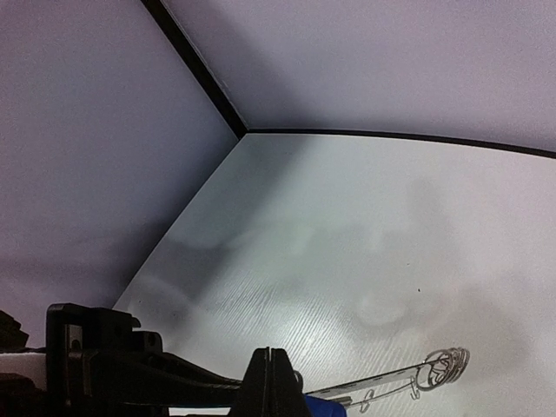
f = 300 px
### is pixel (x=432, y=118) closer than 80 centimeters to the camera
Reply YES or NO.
YES

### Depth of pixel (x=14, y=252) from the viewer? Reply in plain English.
Close to 47.4 centimeters.

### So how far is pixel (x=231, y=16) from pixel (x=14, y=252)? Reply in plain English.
It comes to 69.8 centimeters.

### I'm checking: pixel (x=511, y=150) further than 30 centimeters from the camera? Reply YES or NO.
YES

